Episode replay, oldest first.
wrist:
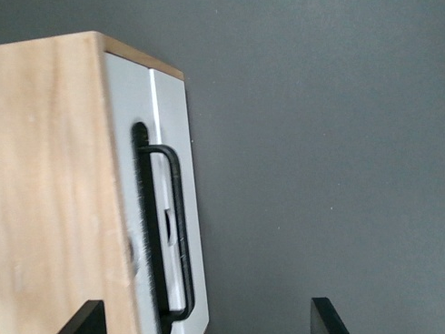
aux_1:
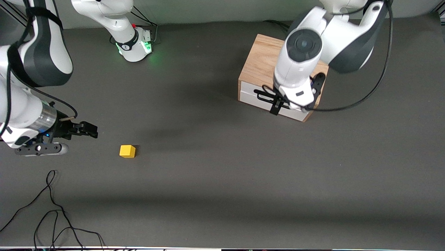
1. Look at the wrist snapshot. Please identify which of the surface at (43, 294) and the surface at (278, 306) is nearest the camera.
surface at (43, 294)
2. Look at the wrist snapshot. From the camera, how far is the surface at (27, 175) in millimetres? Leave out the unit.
277
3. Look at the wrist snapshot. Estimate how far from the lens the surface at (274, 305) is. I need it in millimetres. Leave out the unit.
469
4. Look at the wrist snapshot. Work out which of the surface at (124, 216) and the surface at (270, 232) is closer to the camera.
surface at (124, 216)
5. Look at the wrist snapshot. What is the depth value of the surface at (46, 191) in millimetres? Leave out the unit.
275
